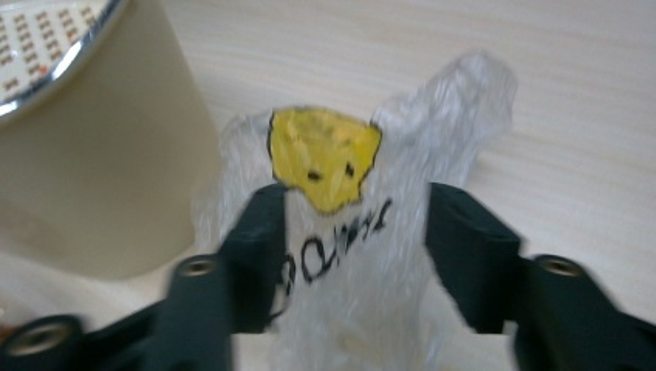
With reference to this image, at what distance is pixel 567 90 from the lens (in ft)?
0.82

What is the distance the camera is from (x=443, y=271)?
8.8 centimetres

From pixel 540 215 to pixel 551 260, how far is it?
6.15 inches

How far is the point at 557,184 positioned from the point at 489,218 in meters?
0.17

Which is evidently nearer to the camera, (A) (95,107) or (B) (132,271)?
(A) (95,107)

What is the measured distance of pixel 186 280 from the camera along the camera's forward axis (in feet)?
0.20

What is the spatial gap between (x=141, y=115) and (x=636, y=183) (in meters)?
0.28

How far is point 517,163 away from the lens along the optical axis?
8.67 inches

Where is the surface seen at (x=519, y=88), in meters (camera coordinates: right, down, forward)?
(0.147, -0.074, 0.256)

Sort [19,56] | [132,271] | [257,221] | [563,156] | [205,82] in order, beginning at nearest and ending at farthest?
1. [257,221]
2. [19,56]
3. [132,271]
4. [563,156]
5. [205,82]

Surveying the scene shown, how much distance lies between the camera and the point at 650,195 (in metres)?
0.20

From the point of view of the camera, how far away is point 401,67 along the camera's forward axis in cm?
28.2

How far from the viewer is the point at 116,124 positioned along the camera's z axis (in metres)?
0.14

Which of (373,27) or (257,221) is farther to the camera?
(373,27)

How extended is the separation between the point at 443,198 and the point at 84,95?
0.13 metres

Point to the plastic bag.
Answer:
(364, 255)

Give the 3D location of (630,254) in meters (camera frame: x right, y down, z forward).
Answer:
(0.166, 0.038, 0.183)

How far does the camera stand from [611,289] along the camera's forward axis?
17.4 centimetres
